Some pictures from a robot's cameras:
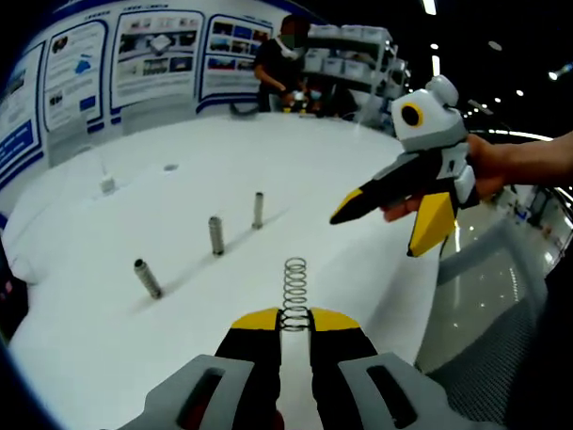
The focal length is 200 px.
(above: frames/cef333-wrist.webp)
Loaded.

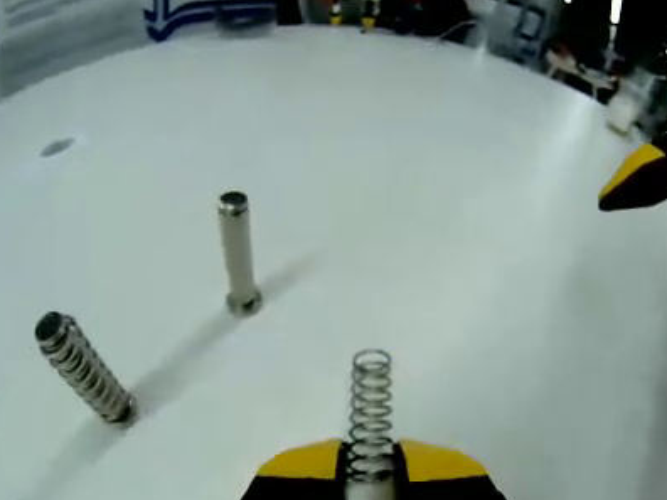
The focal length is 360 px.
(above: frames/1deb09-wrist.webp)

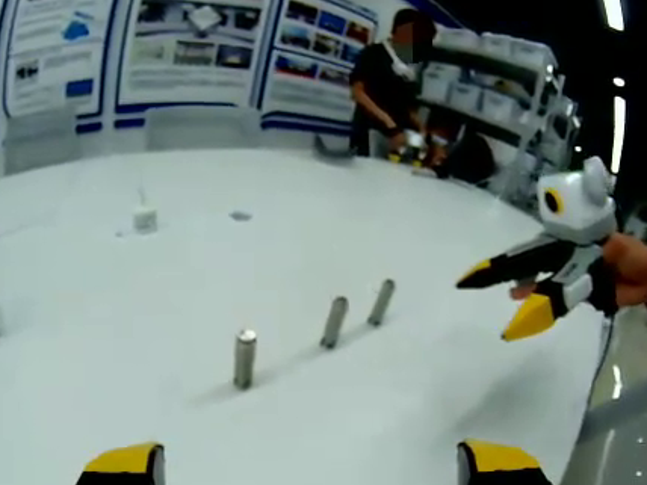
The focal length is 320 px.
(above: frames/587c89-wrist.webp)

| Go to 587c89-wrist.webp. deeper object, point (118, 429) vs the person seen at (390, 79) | The person seen at (390, 79). |
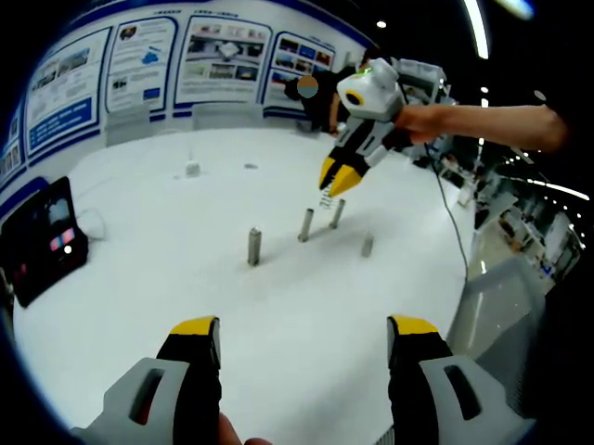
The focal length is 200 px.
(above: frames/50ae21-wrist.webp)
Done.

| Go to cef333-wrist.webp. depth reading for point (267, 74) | 123.7 centimetres. |
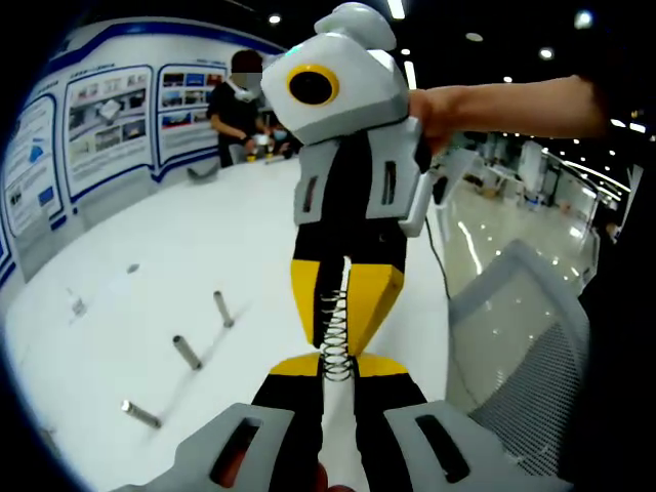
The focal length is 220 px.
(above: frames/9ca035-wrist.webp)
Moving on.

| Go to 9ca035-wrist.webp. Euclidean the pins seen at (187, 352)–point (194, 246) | 30.5 centimetres. |
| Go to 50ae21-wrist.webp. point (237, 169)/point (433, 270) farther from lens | Point (237, 169). |
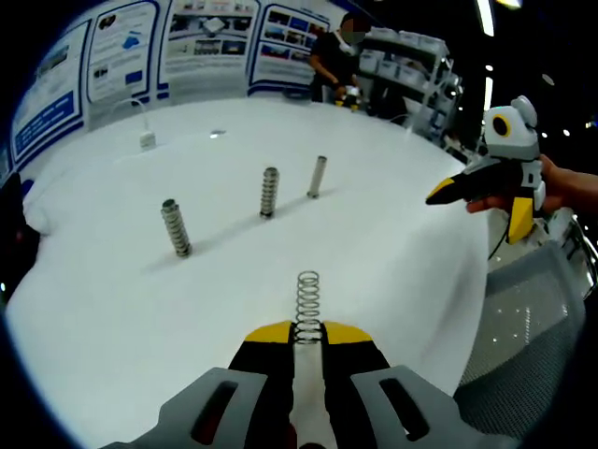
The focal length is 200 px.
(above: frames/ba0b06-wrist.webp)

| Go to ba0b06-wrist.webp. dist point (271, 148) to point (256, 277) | 28.6 centimetres. |
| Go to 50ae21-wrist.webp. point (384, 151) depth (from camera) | 22.0 centimetres. |
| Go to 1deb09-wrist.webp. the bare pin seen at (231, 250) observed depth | 13.5 centimetres. |
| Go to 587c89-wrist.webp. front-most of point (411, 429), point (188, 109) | Point (411, 429). |
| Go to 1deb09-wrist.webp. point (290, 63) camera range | 55.2 centimetres. |
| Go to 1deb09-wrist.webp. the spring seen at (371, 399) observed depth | 13.1 centimetres. |
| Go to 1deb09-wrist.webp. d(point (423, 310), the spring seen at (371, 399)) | 5.7 centimetres. |
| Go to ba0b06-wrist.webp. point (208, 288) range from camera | 14.3 centimetres. |
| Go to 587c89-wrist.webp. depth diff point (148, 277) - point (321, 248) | -16.1 centimetres. |
